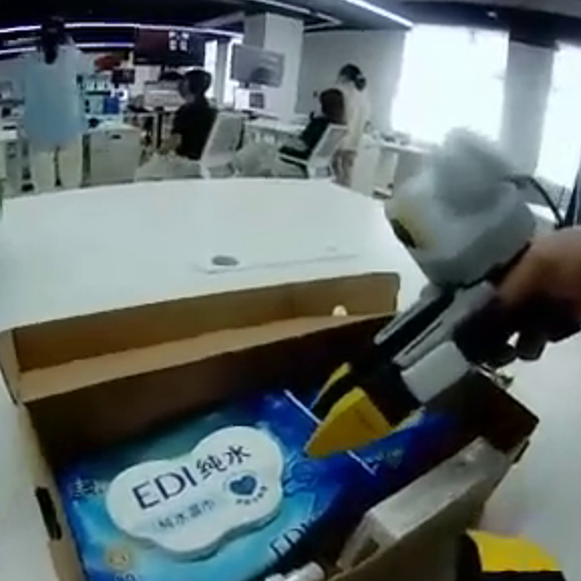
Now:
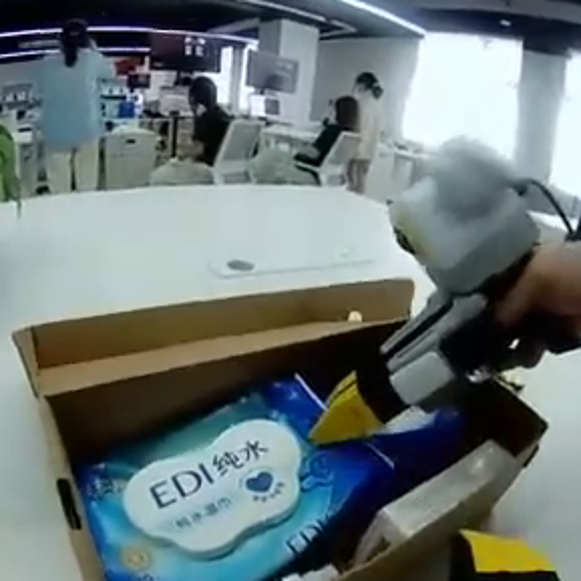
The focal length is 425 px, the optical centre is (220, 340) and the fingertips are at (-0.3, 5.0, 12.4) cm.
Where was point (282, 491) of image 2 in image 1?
[265, 495]
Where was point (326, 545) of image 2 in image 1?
[310, 548]
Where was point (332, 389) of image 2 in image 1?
[319, 389]
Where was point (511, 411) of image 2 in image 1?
[500, 406]
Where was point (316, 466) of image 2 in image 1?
[299, 471]
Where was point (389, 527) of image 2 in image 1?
[377, 529]
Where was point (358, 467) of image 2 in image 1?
[343, 471]
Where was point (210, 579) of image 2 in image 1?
[194, 580]
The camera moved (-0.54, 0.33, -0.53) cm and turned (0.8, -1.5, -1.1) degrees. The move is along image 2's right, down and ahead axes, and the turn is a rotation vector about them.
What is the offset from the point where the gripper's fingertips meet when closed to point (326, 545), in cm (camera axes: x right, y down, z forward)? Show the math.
Same point in image 1: (310, 548)
Lens distortion: too large to triangulate
Depth by eye ≈ 21.9 cm
Right of the camera ≈ 6.1 cm
Down from the camera ≈ 11.8 cm
From the fingertips = (right, down, depth) - fingertips = (6.1, 11.8, 21.9) - (-0.3, 5.0, 12.4) = (6.4, 6.8, 9.5) cm
If I closed now, would that point be between the fingertips? no
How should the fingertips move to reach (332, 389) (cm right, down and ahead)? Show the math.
Same point in image 1: (319, 389)
Lens distortion: small
Corrected for the turn = (319, 389) rotated by (-0.8, 1.5, 1.1) degrees = (330, 397)
Shift in y = 397 - 389 = 8 px, too small to triangulate
Depth by eye ≈ 32.3 cm
Right of the camera ≈ 8.8 cm
Down from the camera ≈ 3.8 cm
From the fingertips = (right, down, depth) - fingertips = (8.8, 3.8, 32.3) - (-0.3, 5.0, 12.4) = (9.1, -1.2, 19.9) cm
If I closed now, would that point be between the fingertips? no
